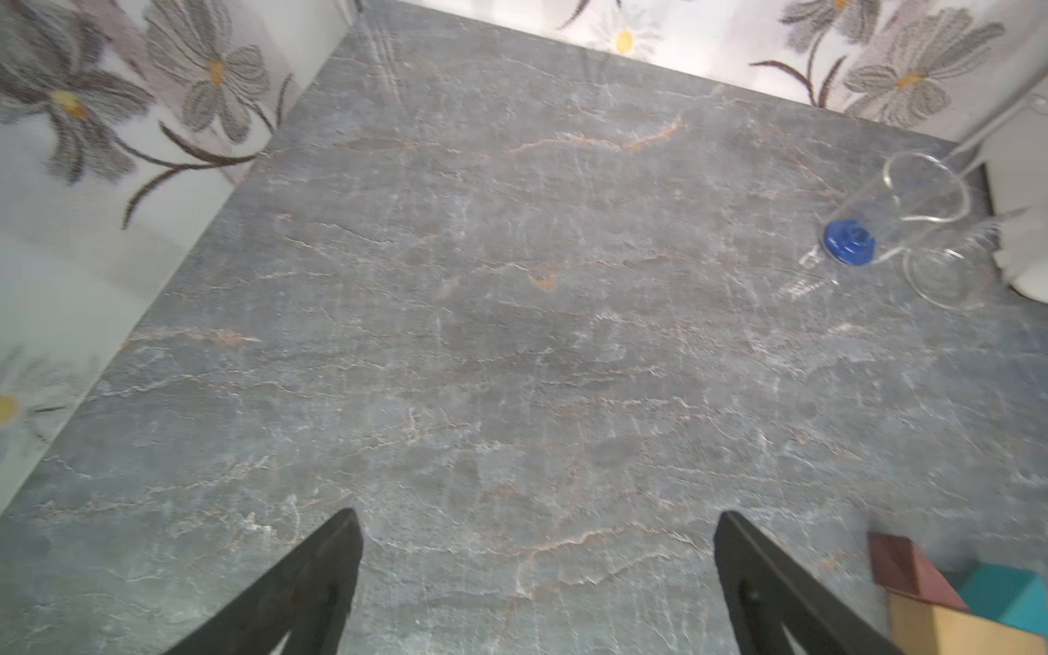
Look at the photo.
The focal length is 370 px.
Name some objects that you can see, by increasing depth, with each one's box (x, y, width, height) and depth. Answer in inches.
- brown block: [868, 532, 101, 80], 8.6 in
- clear glass: [820, 151, 150, 113], 10.0 in

